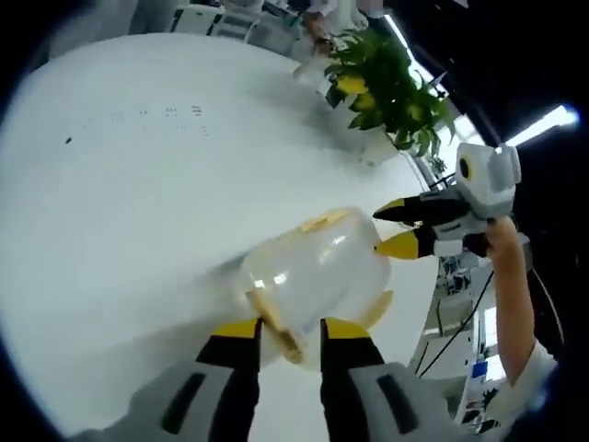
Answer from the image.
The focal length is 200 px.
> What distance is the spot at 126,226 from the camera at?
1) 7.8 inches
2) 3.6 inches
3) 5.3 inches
3) 5.3 inches
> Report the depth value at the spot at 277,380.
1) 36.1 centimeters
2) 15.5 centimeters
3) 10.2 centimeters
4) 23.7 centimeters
2) 15.5 centimeters
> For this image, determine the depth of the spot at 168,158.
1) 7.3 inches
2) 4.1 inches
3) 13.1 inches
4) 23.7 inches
1) 7.3 inches
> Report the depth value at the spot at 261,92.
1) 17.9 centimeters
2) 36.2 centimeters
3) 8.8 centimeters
2) 36.2 centimeters
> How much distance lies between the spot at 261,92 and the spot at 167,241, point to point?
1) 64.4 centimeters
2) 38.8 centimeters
2) 38.8 centimeters
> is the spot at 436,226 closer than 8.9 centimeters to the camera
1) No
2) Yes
1) No
